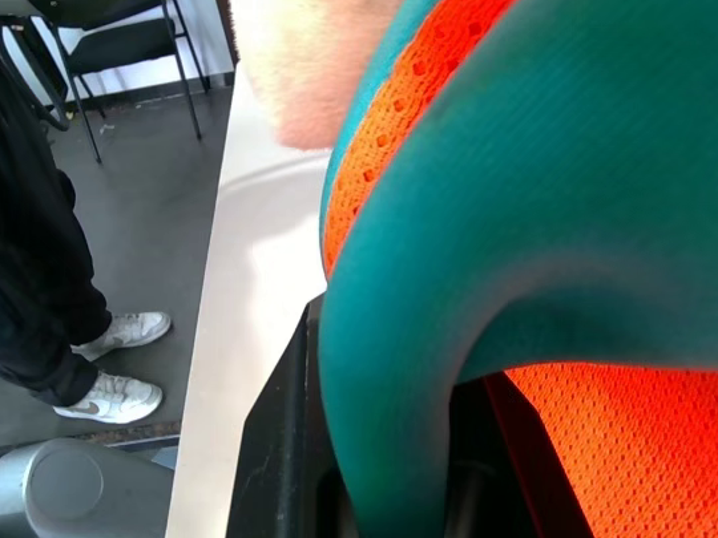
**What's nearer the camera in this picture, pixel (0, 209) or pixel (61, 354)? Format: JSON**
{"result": "pixel (0, 209)"}

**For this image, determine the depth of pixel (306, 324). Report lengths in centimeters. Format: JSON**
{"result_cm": 7.6}

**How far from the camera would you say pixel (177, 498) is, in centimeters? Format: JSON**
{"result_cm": 27.3}

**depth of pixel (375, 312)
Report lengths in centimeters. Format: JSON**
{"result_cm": 5.5}

